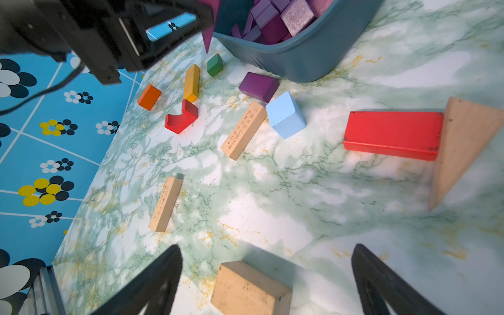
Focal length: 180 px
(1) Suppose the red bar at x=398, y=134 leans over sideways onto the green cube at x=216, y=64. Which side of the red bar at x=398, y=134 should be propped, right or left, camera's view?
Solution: Left.
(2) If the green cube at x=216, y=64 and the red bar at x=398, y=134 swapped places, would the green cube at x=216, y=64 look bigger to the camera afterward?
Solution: Yes.
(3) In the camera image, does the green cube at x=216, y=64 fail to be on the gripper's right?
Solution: Yes.
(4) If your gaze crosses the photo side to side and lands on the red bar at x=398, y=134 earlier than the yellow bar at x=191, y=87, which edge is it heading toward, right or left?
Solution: Left.
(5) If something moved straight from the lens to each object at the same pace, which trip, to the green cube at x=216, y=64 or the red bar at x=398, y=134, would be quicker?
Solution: The red bar.
